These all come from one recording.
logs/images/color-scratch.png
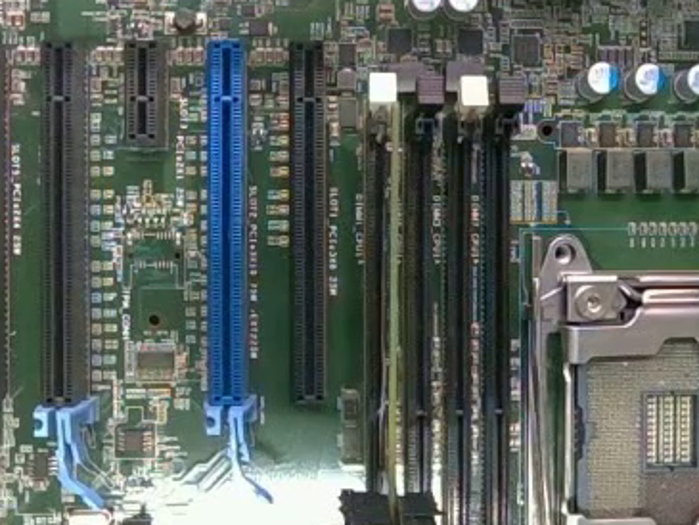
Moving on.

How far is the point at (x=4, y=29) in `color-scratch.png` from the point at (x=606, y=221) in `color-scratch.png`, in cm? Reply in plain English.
Going straight from the point at (x=4, y=29) in `color-scratch.png` to the point at (x=606, y=221) in `color-scratch.png` covers 16.6 cm.
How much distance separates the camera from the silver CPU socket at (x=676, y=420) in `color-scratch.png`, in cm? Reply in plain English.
The range from the camera to the silver CPU socket at (x=676, y=420) in `color-scratch.png` is 20.1 cm.
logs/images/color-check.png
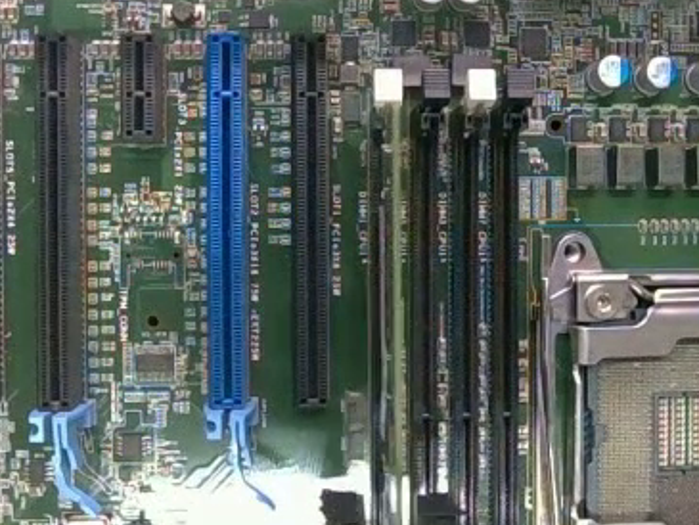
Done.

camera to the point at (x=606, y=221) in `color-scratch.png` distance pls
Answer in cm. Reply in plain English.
The distance between the camera and the point at (x=606, y=221) in `color-scratch.png` comes out to 20.1 cm.
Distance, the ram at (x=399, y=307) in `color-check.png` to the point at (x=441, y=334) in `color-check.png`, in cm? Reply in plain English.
Taking depth into account, the ram at (x=399, y=307) in `color-check.png` and the point at (x=441, y=334) in `color-check.png` are 1.3 cm apart.
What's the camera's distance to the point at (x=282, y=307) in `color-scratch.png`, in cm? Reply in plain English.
The point at (x=282, y=307) in `color-scratch.png` sits 19.8 cm from the camera.
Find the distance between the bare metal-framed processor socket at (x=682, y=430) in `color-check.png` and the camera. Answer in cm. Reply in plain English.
The z-distance from the camera to the bare metal-framed processor socket at (x=682, y=430) in `color-check.png` is 19.6 cm.
